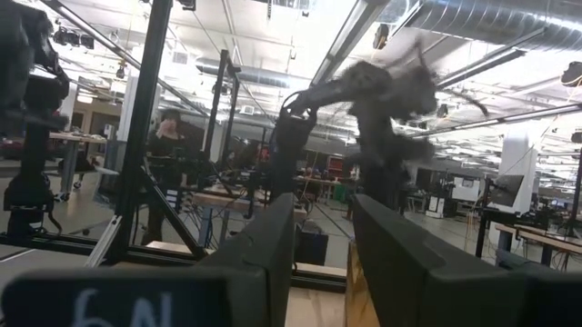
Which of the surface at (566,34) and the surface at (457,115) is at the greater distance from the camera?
The surface at (457,115).
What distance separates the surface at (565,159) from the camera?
14.4 ft.
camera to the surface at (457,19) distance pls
8.4 ft.
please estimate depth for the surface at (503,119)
15.7 ft.
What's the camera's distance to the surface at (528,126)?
15.2 ft.
